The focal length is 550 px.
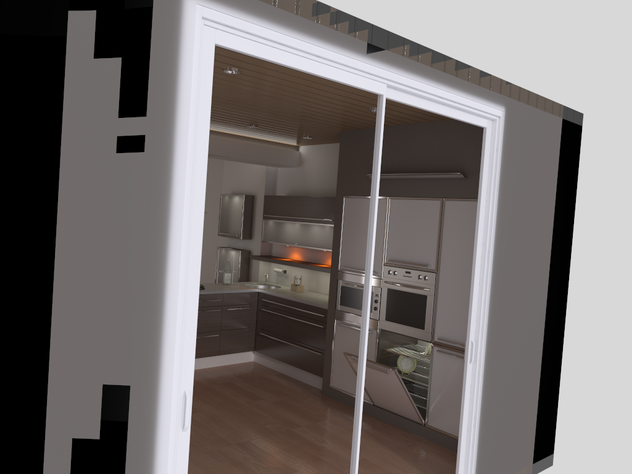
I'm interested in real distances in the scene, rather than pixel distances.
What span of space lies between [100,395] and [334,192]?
185 inches

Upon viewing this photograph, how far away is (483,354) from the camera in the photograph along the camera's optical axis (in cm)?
370

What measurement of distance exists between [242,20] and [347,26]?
613mm

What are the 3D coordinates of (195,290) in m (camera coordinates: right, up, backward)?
(-0.49, -0.22, -2.24)

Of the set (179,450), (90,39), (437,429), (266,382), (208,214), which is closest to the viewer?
(90,39)

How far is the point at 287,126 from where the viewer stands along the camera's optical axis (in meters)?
5.51

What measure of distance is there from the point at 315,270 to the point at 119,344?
4.26m

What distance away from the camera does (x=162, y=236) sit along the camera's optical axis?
2.09 meters

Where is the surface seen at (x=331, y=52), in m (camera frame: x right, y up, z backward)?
(0.07, 0.88, -2.60)

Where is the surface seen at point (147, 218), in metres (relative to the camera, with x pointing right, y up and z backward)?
(-0.63, 0.07, -2.05)

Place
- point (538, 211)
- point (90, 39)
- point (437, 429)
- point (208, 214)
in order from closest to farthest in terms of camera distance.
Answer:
1. point (90, 39)
2. point (538, 211)
3. point (437, 429)
4. point (208, 214)

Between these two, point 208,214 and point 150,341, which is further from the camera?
point 208,214

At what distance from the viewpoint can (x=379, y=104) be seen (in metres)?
2.93

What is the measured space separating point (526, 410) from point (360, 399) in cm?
187

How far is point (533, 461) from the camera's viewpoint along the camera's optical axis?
430 cm

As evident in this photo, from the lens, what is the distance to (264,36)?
7.67ft

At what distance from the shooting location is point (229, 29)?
7.37ft

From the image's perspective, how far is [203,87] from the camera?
2.19 meters

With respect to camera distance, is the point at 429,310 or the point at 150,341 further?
the point at 429,310

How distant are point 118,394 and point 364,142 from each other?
3781mm

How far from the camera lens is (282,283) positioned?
23.4 ft

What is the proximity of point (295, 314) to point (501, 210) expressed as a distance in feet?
9.74

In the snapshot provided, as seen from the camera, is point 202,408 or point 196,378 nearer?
point 202,408
